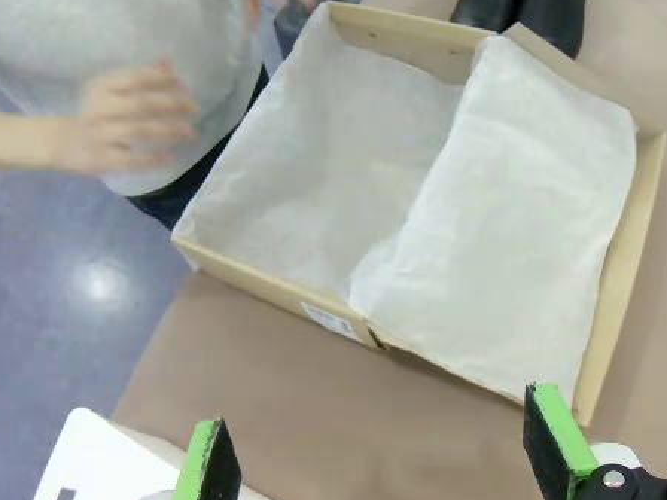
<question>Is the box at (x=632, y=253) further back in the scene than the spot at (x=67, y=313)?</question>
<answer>Nope</answer>
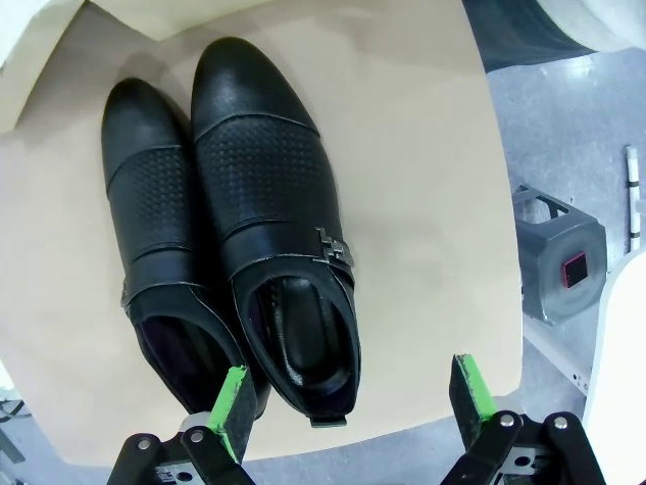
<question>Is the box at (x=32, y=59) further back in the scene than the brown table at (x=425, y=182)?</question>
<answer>Nope</answer>
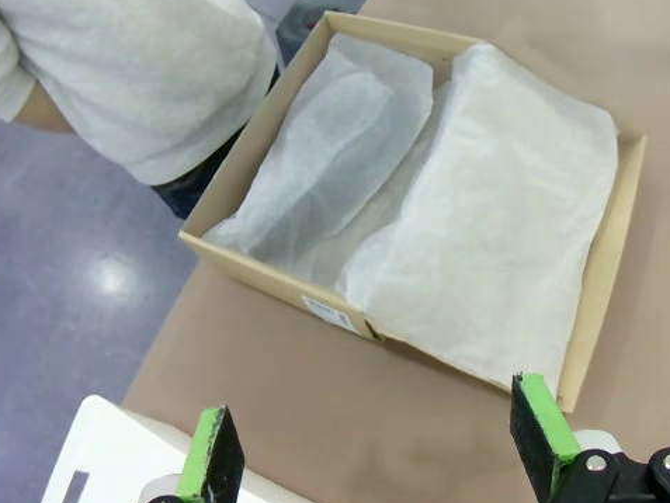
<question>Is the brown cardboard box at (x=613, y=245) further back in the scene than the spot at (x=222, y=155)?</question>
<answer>Nope</answer>
